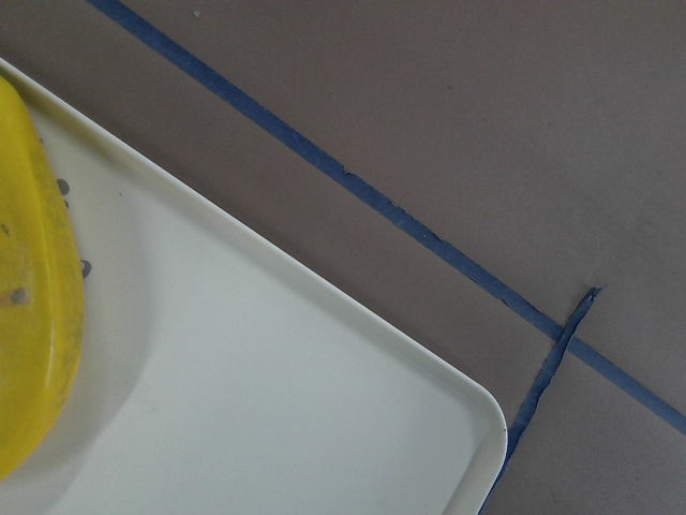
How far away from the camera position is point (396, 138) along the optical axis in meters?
0.279

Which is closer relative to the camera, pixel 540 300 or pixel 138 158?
pixel 138 158

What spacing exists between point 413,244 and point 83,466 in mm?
197

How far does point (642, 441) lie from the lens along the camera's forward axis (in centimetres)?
31.1

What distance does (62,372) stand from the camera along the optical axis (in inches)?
8.19

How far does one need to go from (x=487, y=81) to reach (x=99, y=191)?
0.729ft

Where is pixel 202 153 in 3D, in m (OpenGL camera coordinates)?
(-0.072, 0.054, -0.252)

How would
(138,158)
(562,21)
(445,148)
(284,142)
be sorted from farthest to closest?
(562,21)
(445,148)
(284,142)
(138,158)

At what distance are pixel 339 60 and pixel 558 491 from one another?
10.99 inches

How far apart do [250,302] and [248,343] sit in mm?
21

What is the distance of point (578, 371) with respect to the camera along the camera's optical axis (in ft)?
0.990

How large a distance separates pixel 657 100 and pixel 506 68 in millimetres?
113

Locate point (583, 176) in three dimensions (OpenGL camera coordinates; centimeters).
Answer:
(14.9, 5.2, -30.9)

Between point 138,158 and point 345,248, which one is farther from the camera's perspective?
point 345,248

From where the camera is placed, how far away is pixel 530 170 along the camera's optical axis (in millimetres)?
300

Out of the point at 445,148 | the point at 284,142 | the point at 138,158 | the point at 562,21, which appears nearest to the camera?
the point at 138,158

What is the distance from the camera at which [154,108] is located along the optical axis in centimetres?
24.8

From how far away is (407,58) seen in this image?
11.15 inches

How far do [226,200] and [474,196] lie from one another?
14.0 centimetres

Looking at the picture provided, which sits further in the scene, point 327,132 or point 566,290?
point 566,290

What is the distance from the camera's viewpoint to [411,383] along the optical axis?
0.893 ft

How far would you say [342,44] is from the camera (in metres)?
0.274

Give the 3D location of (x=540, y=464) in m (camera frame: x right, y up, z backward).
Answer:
(0.116, -0.119, -0.292)
